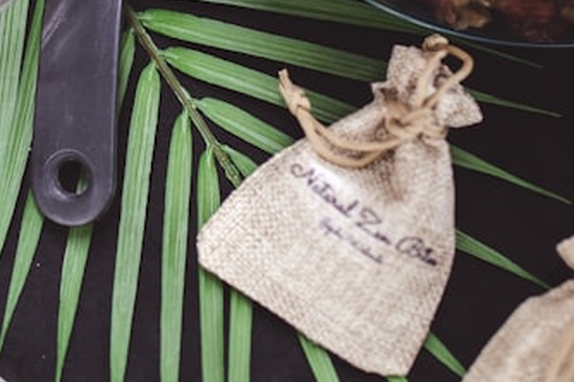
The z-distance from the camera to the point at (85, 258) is 21.5 in.
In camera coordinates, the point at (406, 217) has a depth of 20.8 in.
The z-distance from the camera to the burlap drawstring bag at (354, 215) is 20.9 in.
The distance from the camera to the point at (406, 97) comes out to 20.9 in.
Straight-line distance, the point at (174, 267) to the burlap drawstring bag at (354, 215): 2.0 in.
